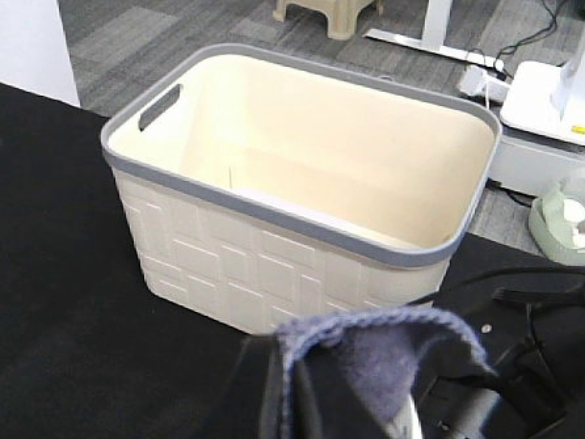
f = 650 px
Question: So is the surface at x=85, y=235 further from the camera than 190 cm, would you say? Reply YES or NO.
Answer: NO

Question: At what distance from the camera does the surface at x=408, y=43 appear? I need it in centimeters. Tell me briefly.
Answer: From the lens, the surface at x=408, y=43 is about 272.4 cm away.

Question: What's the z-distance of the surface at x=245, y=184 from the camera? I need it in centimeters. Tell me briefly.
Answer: In this image, the depth of the surface at x=245, y=184 is roughly 85.9 cm.

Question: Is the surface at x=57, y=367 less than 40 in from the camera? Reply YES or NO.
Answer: YES

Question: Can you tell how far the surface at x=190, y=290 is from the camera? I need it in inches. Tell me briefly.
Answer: In camera coordinates, the surface at x=190, y=290 has a depth of 27.8 in.

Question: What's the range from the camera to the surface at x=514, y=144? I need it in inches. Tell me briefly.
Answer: The surface at x=514, y=144 has a depth from the camera of 70.6 in.

